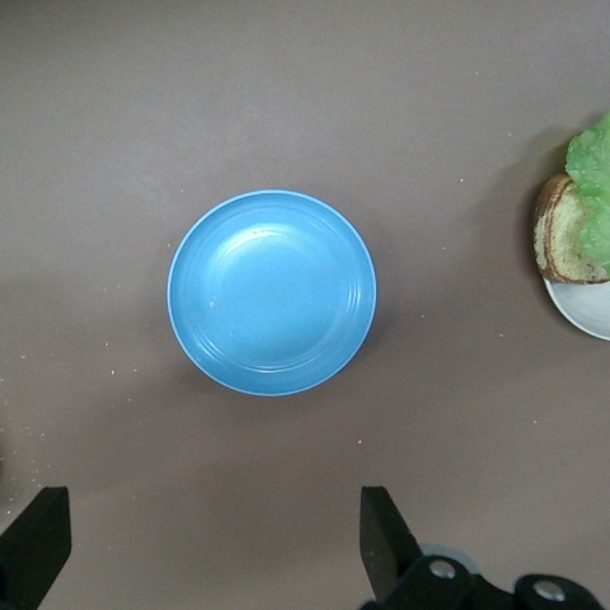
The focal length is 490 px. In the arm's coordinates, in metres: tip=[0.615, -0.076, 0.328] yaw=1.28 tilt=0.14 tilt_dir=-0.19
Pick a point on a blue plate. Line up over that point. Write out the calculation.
Blue plate: pixel (273, 282)
Spot straight below the gripper: (232, 299)
Error right in the picture: about 0.041 m
Error up in the picture: about 0.014 m
Picture right, in the arm's axes = (cos(yaw), sin(yaw)) = (cos(1.28), sin(1.28)) = (0.287, 0.958)
Picture up, in the arm's axes = (-sin(yaw), cos(yaw)) = (-0.958, 0.287)
Move = error right * picture right + error up * picture up = 0.041 * (0.287, 0.958) + 0.014 * (-0.958, 0.287) = (-0.002, 0.043) m
Goal = tip + move = (0.615, -0.076) + (-0.002, 0.043) = (0.613, -0.033) m
Distance to move = sqrt((-0.002)^2 + 0.043^2) = 0.043 m
Lined up already (within 0.02 m)? 0.043 >= 0.02, so no
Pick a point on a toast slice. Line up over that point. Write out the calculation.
Toast slice: pixel (562, 215)
Spot straight below the gripper: (232, 299)
Error right in the picture: about 0.296 m
Error up in the picture: about 0.075 m
Picture right, in the arm's axes = (cos(yaw), sin(yaw)) = (cos(1.28), sin(1.28)) = (0.287, 0.958)
Picture up, in the arm's axes = (-sin(yaw), cos(yaw)) = (-0.958, 0.287)
Move = error right * picture right + error up * picture up = 0.296 * (0.287, 0.958) + 0.075 * (-0.958, 0.287) = (0.013, 0.305) m
Goal = tip + move = (0.615, -0.076) + (0.013, 0.305) = (0.628, 0.229) m
Distance to move = sqrt(0.013^2 + 0.305^2) = 0.305 m
Lined up already (within 0.02 m)? 0.305 >= 0.02, so no
